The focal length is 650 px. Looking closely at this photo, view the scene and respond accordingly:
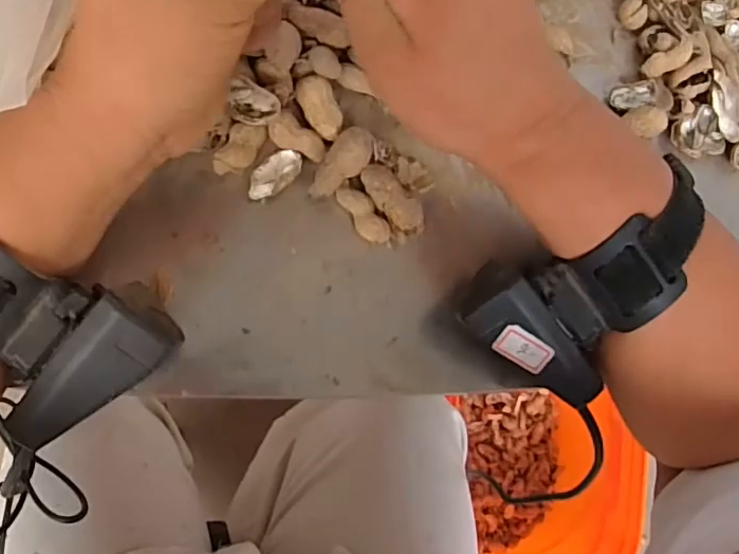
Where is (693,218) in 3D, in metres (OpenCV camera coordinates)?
(0.128, -0.021, 0.230)

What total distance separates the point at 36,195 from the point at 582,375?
219 mm

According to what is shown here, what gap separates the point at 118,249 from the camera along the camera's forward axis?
0.829 ft

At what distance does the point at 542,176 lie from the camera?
21.8 centimetres

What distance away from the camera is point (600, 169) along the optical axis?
219mm

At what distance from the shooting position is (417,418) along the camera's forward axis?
55.8cm

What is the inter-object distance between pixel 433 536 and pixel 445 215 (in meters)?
0.32

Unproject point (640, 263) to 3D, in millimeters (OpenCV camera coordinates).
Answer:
(100, -4, 222)

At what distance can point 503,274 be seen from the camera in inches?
9.88

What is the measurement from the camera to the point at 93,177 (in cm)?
18.8

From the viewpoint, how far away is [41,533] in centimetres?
42.6

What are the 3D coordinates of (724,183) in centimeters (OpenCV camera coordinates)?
(22.1, -5.3, 35.2)

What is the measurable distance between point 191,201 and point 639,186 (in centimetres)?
18.0

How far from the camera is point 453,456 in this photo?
567 mm

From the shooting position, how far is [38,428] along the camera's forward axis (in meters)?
0.20
